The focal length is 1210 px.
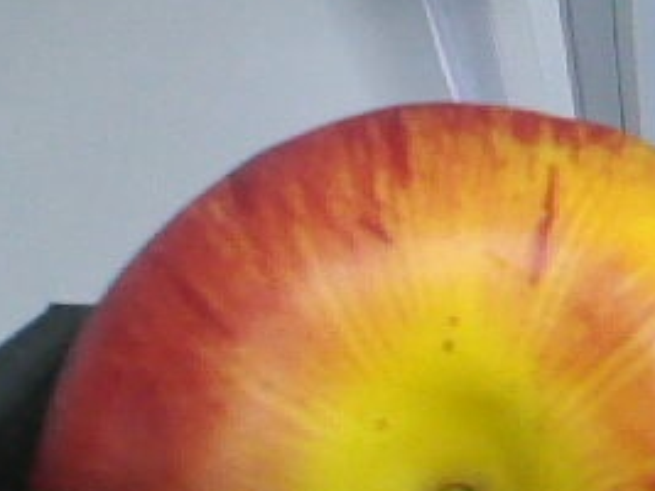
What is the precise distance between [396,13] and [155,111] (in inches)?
3.20

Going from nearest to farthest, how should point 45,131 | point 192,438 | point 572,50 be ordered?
1. point 192,438
2. point 45,131
3. point 572,50

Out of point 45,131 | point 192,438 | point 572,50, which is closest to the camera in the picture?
point 192,438

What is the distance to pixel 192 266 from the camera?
0.10 metres

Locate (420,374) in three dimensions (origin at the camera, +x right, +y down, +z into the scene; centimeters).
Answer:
(0.7, 0.9, 9.1)

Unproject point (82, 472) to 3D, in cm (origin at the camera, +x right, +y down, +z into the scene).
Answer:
(-1.7, 1.6, 9.5)

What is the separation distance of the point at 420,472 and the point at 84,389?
0.03 meters

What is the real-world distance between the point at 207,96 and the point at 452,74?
9.4 centimetres

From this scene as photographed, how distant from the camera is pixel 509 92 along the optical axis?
0.39 m

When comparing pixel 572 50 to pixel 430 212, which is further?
pixel 572 50

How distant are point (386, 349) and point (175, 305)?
0.65 inches

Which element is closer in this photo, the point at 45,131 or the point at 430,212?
the point at 430,212

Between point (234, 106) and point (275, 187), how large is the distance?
29.1cm

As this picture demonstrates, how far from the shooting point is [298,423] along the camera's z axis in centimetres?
8.9

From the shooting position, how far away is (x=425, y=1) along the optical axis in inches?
15.04

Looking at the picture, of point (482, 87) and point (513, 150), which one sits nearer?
point (513, 150)

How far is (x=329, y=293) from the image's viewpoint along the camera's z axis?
0.304 feet

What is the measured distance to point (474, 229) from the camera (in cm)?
9.4

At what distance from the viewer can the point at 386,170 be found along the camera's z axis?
0.10 m

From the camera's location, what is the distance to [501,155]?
99 millimetres

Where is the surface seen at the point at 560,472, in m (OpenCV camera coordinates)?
(0.017, 0.016, 0.088)

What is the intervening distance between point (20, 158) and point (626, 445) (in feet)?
0.96

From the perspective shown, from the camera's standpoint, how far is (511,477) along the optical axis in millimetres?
90
